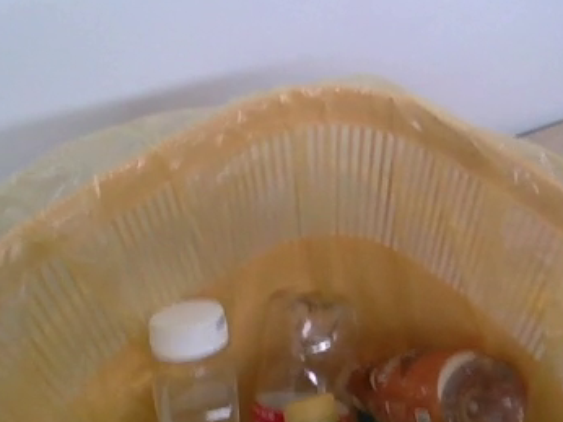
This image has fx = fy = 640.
Q1. Work out how far the brown bottle located at column 446, row 403 is from the camera's viewpoint. In mm, please. Just the number.
A1. 317

Q2. Say how far the brown bottle located at column 446, row 403 is from the orange-yellow plastic bin located at column 373, row 118. In mm, please. Just the number.
A2. 150

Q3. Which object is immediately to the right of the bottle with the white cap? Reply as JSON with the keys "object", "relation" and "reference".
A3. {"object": "clear bottle with a bit of red near the bottom of the view", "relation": "right of", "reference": "bottle with the white cap"}

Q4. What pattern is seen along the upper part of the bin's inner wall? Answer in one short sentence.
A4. It has a band of narrow, roughly vertical slats.

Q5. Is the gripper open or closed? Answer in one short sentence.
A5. The gripper can't be seen in this photo, so there is no telling whether it is open or closed.

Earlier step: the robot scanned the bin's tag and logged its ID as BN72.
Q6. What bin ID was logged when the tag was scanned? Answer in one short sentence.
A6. The logged bin ID was BN72.

Q7. In this photo, does the orange-yellow plastic bin located at column 373, row 118 lie less than 670 mm from the point the shot was taken from?
A7. Yes

